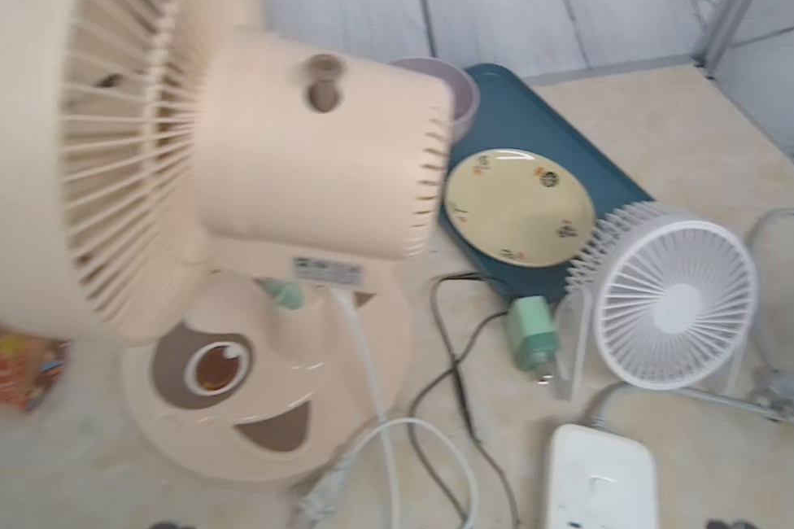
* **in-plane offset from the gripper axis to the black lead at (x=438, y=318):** Right 1 inch, then down 8 inches.
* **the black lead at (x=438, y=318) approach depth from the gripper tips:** 12 inches.
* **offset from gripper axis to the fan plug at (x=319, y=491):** Go 3 inches to the left and 9 inches down.
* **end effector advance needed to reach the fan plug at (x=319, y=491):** 7 inches.
